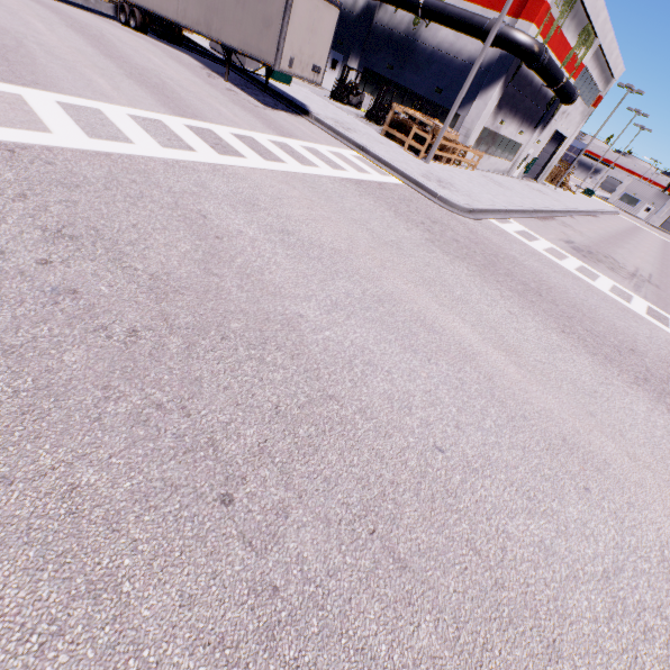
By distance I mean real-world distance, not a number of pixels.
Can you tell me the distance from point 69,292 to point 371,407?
3.57 m

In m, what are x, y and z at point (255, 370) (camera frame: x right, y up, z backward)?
(-0.89, -0.40, -4.02)

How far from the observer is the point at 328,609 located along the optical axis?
102 inches

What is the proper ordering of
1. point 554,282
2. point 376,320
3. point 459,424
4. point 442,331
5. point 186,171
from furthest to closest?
point 554,282 > point 186,171 > point 442,331 > point 376,320 > point 459,424

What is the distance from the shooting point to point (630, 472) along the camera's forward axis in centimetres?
528

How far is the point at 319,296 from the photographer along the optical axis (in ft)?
18.7

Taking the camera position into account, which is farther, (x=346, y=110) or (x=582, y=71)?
(x=582, y=71)

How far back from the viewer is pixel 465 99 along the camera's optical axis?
22901mm

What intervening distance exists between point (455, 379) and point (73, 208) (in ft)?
19.6

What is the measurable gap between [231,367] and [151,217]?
3210 millimetres

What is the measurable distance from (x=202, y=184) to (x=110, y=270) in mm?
3571

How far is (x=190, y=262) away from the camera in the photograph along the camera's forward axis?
5065mm

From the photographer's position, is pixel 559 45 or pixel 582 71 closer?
pixel 559 45

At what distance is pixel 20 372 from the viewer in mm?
3007

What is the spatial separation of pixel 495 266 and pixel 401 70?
22027 millimetres

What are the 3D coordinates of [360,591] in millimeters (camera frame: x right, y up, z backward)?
(190, -1962, -2750)

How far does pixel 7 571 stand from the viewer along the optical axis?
6.92ft

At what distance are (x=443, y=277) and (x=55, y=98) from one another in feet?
30.4

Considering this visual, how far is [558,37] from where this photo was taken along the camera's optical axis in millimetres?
22696

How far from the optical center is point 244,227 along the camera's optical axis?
6456mm

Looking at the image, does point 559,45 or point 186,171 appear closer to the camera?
point 186,171

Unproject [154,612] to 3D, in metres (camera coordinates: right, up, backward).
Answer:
(-1.12, -1.72, -2.22)

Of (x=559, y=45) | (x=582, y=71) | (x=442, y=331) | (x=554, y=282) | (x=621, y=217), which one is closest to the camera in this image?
(x=442, y=331)
